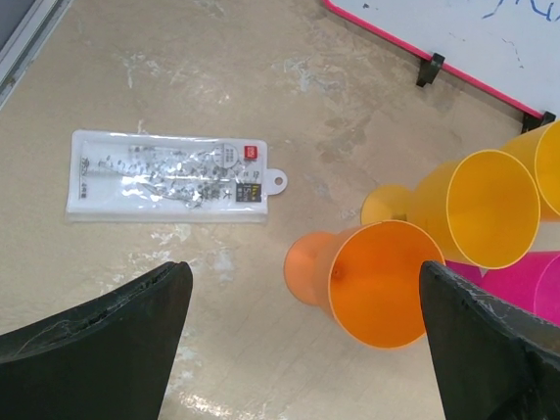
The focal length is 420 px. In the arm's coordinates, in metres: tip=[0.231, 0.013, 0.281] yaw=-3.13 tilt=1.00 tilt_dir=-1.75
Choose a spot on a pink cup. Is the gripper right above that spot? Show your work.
Pink cup: pixel (559, 283)
Where the gripper would land: (234, 262)
Offset right in the image ~ 0.266 m
Offset up in the image ~ -0.015 m
Image right, in the arm's axes = (cos(yaw), sin(yaw)) = (cos(-3.13), sin(-3.13)) = (-1.000, -0.012)
Image up, in the arm's axes = (-sin(yaw), cos(yaw)) = (0.012, -1.000)
Move = offset right * image right + offset up * image up = 0.266 * (-1.000, -0.012) + (-0.015) * (0.012, -1.000) = (-0.266, 0.012) m
New position = tip + move = (0.231, 0.013) + (-0.266, 0.012) = (-0.035, 0.025) m
Distance to move = sqrt((-0.266)**2 + 0.012**2) = 0.266 m
Lined up (within 0.02 m)? 0.266 >= 0.02, so no
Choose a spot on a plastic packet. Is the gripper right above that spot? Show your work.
Plastic packet: pixel (162, 179)
Where the gripper would land: (234, 262)
Offset right in the image ~ -0.069 m
Offset up in the image ~ 0.076 m
Image right, in the arm's axes = (cos(yaw), sin(yaw)) = (cos(-3.13), sin(-3.13)) = (-1.000, -0.012)
Image up, in the arm's axes = (-sin(yaw), cos(yaw)) = (0.012, -1.000)
Move = offset right * image right + offset up * image up = -0.069 * (-1.000, -0.012) + 0.076 * (0.012, -1.000) = (0.070, -0.075) m
New position = tip + move = (0.231, 0.013) + (0.070, -0.075) = (0.301, -0.062) m
Distance to move = sqrt(0.070**2 + (-0.075)**2) = 0.103 m
Lined up (within 0.02 m)? 0.103 >= 0.02, so no
